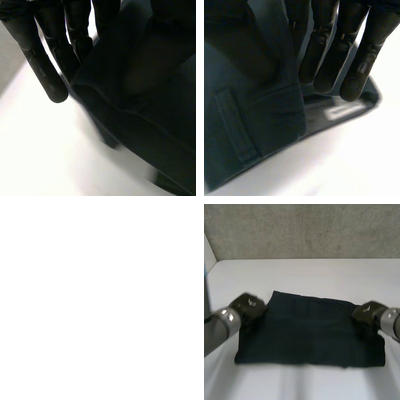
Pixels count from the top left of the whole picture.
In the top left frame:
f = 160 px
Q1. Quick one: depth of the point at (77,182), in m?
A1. 0.230 m

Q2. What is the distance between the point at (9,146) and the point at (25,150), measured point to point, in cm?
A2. 7.6 cm

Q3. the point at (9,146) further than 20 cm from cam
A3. yes

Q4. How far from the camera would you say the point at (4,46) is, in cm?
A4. 58.8 cm

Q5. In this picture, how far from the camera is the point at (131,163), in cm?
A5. 20.1 cm

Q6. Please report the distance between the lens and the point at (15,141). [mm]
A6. 382 mm

